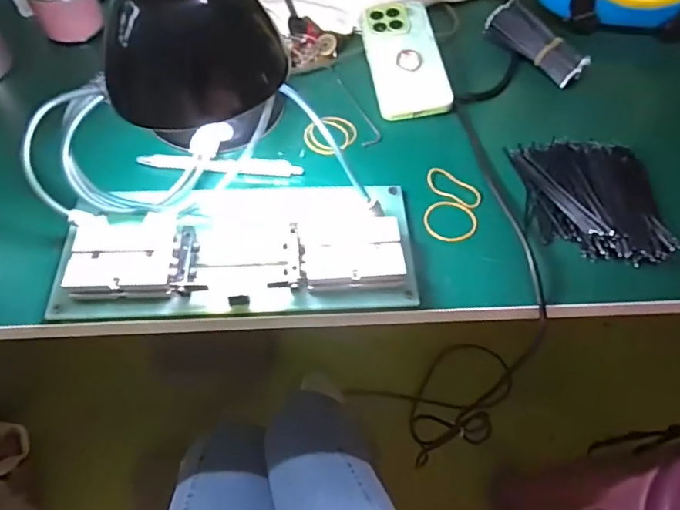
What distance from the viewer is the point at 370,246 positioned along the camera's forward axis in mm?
402

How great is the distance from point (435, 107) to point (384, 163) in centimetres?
8.3

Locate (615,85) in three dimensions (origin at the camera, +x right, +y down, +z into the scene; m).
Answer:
(0.380, -0.233, 0.705)

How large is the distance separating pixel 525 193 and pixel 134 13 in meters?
0.350

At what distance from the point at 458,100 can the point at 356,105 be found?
10.6 centimetres

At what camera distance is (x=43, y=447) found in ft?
3.176

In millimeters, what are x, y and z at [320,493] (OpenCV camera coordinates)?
(-20, 247, 529)

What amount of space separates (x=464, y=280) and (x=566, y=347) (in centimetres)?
96.6

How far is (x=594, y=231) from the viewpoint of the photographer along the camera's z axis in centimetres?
43.3

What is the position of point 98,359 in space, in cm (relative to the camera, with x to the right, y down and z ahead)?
(-47.5, 20.5, 100.4)

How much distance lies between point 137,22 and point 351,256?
210mm

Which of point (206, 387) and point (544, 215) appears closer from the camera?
point (544, 215)

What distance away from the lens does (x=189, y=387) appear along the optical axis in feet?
3.489

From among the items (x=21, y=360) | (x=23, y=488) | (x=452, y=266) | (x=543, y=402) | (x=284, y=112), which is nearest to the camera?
(x=452, y=266)

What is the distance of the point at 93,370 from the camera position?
39.50 inches

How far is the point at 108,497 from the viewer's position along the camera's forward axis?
100.4cm

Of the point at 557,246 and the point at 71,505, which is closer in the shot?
the point at 557,246

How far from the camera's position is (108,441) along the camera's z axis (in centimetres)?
101.4

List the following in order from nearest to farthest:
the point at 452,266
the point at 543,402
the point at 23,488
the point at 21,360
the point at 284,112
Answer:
the point at 452,266 → the point at 284,112 → the point at 23,488 → the point at 21,360 → the point at 543,402

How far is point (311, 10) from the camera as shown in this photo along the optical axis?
0.581 meters

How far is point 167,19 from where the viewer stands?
27.2cm

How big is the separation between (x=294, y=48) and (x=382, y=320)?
309 millimetres
